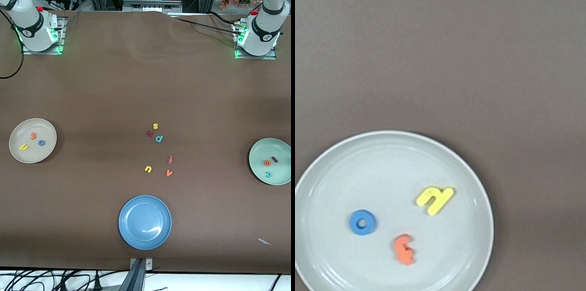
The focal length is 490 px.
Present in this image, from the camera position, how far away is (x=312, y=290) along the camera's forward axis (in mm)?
472

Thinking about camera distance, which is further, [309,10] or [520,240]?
[520,240]

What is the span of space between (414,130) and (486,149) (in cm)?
7.3

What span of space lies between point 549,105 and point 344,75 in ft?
0.651

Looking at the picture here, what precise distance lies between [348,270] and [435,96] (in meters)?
0.197

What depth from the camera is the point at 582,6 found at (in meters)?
0.450

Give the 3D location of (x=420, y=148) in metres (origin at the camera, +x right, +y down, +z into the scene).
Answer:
(-0.019, 0.003, 0.464)

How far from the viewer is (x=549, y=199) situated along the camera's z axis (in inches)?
18.94

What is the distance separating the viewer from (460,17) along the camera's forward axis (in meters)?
0.452

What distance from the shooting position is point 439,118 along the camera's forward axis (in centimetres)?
46.9

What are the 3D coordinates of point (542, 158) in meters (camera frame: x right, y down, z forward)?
(0.101, 0.012, 0.474)

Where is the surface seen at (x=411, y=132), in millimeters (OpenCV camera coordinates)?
(-26, -11, 449)

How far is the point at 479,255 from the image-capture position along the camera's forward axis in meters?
0.474

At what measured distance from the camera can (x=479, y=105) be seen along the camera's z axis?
46.6 centimetres

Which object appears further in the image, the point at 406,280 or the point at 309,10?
the point at 406,280

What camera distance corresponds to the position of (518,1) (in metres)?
0.449

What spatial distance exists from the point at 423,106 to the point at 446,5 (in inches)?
3.82

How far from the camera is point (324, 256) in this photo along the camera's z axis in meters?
0.487

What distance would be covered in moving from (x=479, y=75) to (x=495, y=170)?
0.094 m

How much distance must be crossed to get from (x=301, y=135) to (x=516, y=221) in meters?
0.229
